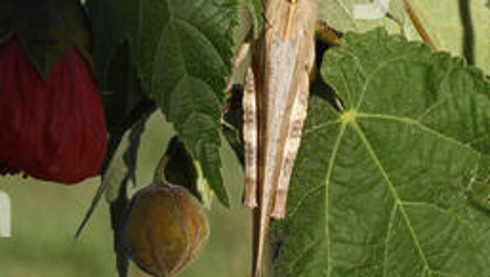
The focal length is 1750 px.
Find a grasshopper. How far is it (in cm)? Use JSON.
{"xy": [277, 90], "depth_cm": 29.3}
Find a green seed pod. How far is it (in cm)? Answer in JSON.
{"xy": [163, 230], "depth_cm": 31.2}
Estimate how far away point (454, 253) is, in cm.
30.4
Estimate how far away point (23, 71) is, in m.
0.305
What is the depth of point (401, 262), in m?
0.305
